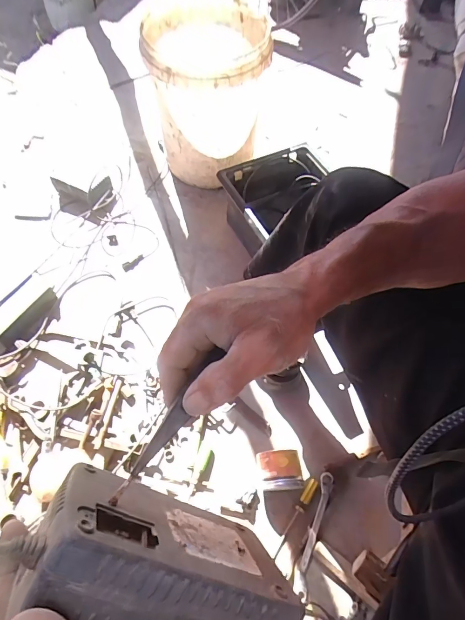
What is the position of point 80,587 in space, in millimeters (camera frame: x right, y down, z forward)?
(-73, 133, 169)

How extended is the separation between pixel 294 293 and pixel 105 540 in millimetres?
177

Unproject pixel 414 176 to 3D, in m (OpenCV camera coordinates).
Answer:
(0.548, -0.400, 1.131)

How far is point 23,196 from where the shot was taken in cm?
105.9

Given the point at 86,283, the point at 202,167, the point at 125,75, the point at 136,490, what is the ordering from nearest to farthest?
the point at 136,490
the point at 86,283
the point at 202,167
the point at 125,75

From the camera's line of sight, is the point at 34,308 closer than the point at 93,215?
Yes

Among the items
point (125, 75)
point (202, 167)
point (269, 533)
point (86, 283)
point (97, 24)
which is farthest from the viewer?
point (97, 24)

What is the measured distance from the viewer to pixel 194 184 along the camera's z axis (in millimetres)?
1091

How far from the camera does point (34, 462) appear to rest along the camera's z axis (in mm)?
688

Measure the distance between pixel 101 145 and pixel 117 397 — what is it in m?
0.791

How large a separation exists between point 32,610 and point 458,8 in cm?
204.7

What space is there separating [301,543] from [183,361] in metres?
0.589

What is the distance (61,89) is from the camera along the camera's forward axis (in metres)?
1.325

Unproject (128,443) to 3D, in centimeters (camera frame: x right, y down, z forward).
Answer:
(-20.0, 25.6, 69.1)

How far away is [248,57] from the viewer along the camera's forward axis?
31.78 inches

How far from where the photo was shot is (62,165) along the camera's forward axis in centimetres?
104.7

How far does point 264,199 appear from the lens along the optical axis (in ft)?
3.404

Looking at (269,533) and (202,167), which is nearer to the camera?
(269,533)

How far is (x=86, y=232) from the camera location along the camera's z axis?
39.13 inches

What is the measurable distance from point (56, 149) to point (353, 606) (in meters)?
1.367

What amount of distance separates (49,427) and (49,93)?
1.200 meters

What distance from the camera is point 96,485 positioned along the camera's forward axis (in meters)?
0.231
